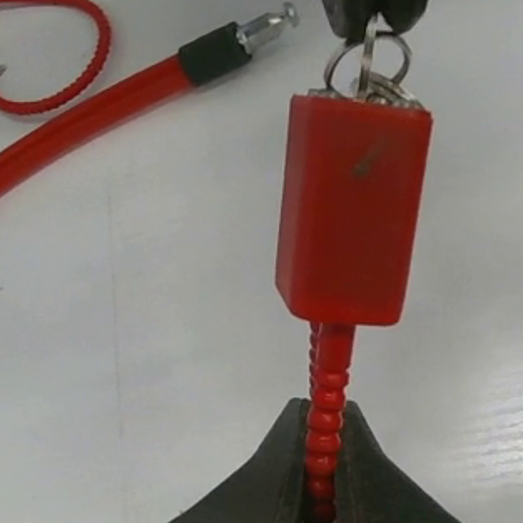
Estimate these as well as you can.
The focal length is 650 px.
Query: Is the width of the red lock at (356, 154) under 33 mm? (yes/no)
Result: Yes
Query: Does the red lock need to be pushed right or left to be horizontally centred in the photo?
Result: left
